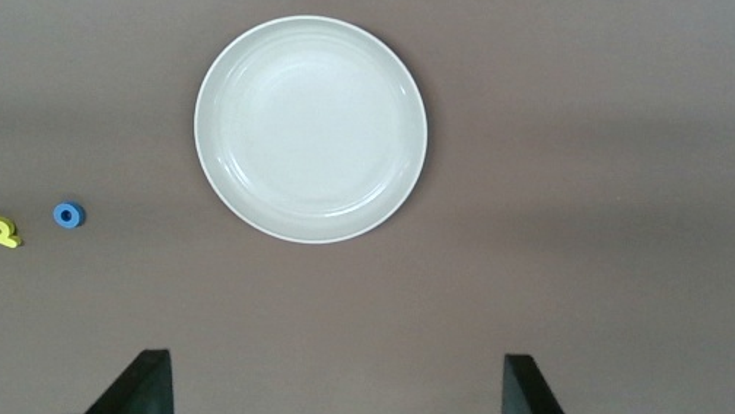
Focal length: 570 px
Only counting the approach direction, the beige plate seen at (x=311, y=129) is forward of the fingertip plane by 347 millimeters.
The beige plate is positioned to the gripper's left.
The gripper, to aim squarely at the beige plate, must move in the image up.
